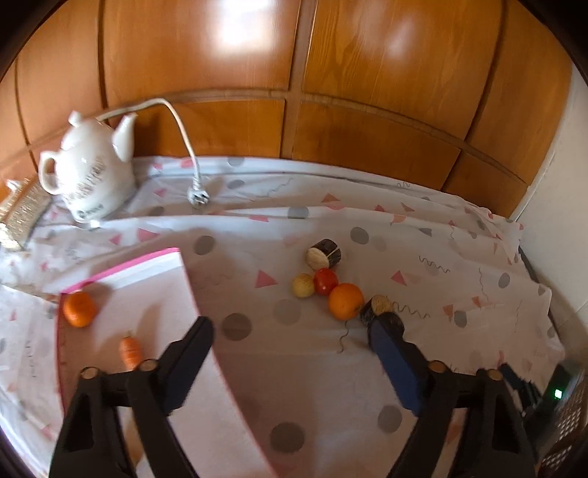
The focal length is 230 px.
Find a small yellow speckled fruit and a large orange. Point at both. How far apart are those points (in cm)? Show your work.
Small yellow speckled fruit: at (303, 286), depth ≈ 23.9 cm
Large orange: at (346, 299), depth ≈ 22.1 cm
Gap across the image ≈ 4.4 cm
Depth gap = 23.9 − 22.1 = 1.8 cm
Distance = √(gap across the image² + depth gap²) = √(4.4² + 1.8²) = 4.8 cm
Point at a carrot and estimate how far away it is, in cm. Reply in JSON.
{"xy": [129, 347], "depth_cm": 15.9}
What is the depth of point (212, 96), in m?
0.29
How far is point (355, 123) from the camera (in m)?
0.34
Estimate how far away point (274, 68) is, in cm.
26.5
